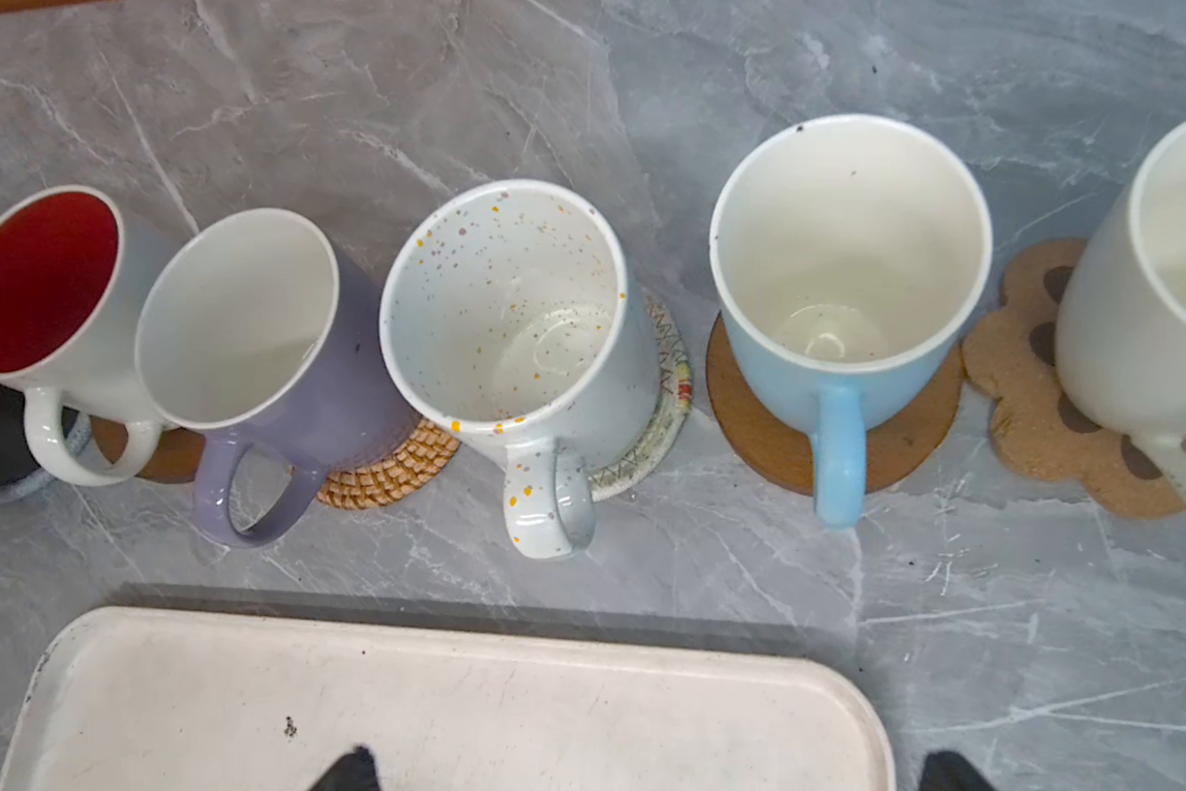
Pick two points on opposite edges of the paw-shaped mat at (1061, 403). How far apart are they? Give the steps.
True size ≈ 10.2 cm
Edge pixels: (1009, 265), (1099, 504)
Apparent size = √((1099 - 1009)² + (504 - 265)²) = 255 px
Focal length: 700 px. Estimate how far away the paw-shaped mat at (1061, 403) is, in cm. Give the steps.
Distance from the camera = focal length · true size / apparent size = 700 · 10.2 / 255 = 28.0 cm
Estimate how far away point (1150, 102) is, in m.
0.334
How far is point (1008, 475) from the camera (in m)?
0.291
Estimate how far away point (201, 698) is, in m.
0.316
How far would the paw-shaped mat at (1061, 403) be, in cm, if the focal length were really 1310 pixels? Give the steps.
Distance from the camera = focal length · true size / apparent size = 1310 · 10.2 / 255 = 52.4 cm
